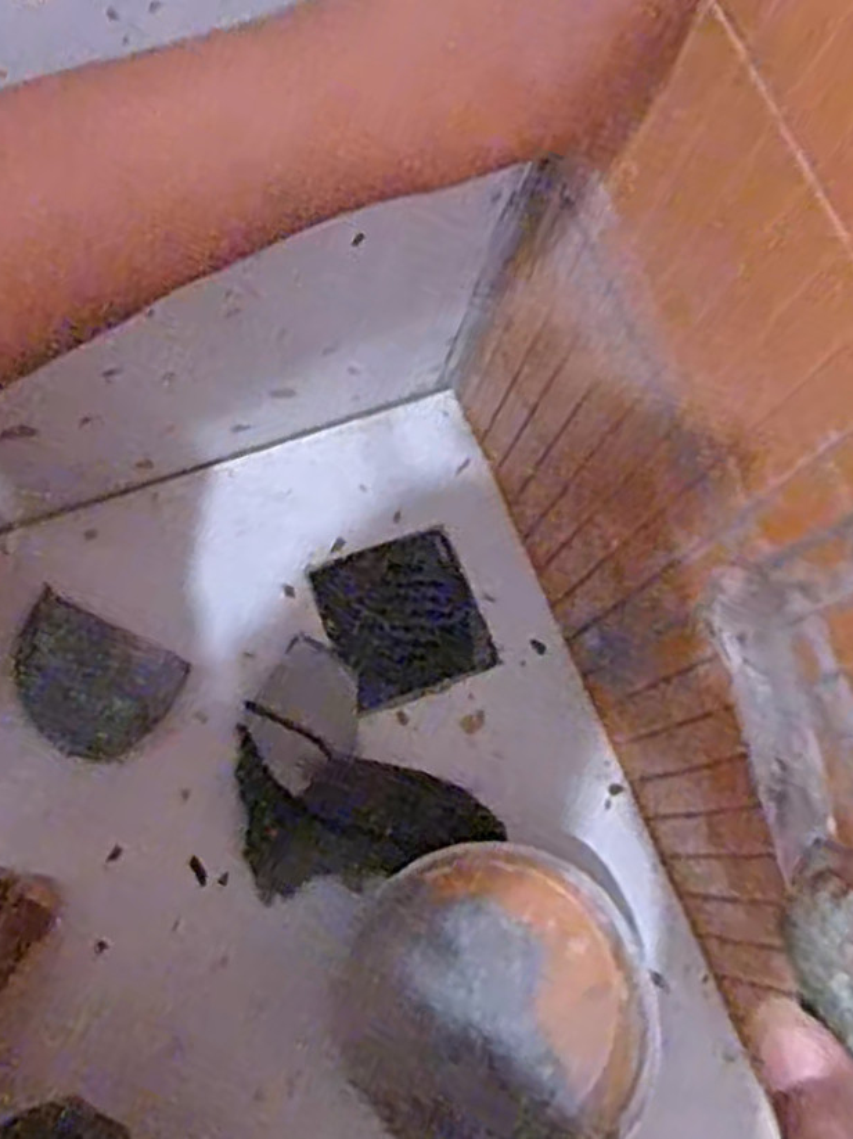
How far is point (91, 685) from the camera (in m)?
0.725
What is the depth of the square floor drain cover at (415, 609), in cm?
77.6
